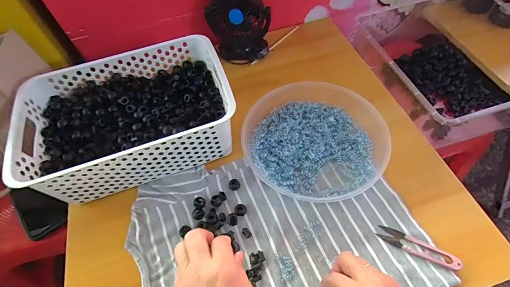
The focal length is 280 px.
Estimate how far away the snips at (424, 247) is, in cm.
38.3
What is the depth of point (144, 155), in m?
0.410
